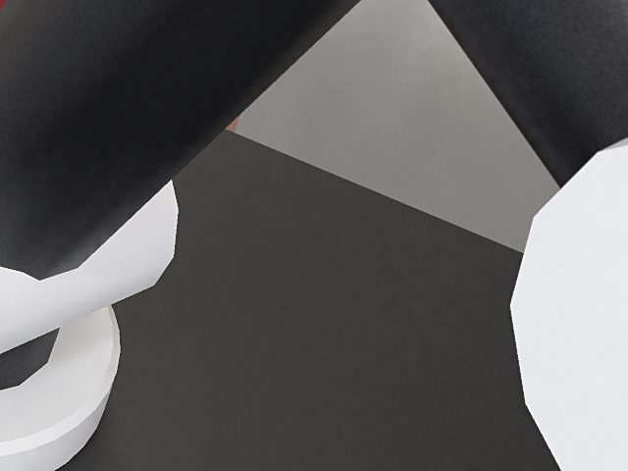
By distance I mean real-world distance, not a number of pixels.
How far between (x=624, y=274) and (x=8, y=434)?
35.5 cm

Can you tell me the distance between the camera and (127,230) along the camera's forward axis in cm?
55.4

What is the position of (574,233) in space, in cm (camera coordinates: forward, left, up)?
(29.0, -5.3, 0.1)

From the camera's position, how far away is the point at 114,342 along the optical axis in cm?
62.8

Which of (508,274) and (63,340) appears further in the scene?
(508,274)

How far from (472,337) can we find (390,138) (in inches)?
49.35

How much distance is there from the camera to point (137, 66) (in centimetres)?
40.6

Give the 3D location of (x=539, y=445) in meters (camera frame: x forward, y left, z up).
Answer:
(0.709, -0.113, -0.105)

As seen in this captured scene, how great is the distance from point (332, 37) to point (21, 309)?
162.5cm

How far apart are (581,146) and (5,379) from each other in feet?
1.15

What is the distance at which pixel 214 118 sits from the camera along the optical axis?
0.43 meters

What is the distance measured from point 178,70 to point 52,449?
0.801 ft

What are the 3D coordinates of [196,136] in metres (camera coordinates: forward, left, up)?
(0.444, 0.037, 0.031)

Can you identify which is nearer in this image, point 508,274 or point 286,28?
point 286,28

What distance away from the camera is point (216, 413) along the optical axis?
0.66 meters

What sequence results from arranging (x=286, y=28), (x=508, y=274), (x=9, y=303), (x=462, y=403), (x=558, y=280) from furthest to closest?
(x=508, y=274)
(x=462, y=403)
(x=9, y=303)
(x=286, y=28)
(x=558, y=280)

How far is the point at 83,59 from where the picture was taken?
41.5 centimetres

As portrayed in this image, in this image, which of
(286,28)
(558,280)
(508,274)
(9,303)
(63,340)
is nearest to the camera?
(558,280)

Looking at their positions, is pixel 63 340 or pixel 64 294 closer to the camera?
pixel 64 294

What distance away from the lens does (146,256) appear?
22.48 inches

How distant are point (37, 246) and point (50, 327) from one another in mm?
68

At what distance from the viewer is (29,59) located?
43.3 centimetres

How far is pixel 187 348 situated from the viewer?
0.69m
